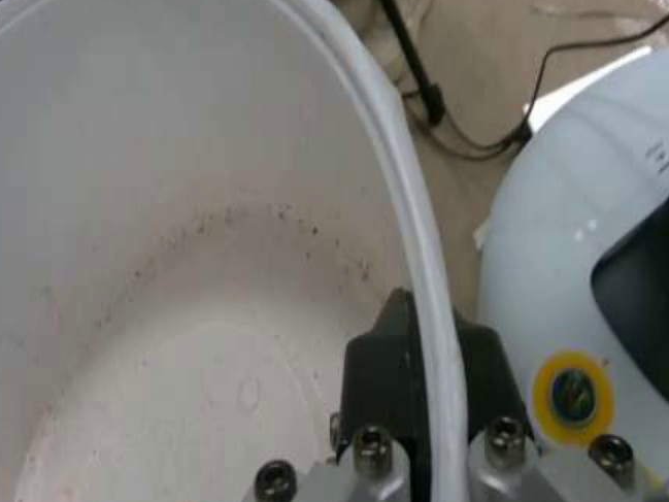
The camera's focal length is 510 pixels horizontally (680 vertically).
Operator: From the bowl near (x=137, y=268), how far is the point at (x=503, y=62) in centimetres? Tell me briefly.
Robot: Estimated: 101.3 centimeters.
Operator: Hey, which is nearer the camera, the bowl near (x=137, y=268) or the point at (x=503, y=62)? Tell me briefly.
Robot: The bowl near (x=137, y=268), by the look of it.
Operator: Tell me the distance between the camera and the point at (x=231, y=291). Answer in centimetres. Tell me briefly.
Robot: About 24.0 centimeters from the camera.
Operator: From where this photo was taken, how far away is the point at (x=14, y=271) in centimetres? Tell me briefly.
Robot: 24.4 centimeters.
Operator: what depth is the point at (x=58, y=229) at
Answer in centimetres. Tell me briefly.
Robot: It's about 24.7 centimeters away.
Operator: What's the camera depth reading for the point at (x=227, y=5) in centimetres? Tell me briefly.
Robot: 19.9 centimeters.
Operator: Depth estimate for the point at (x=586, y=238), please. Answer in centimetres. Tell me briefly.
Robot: Estimated at 59.8 centimeters.
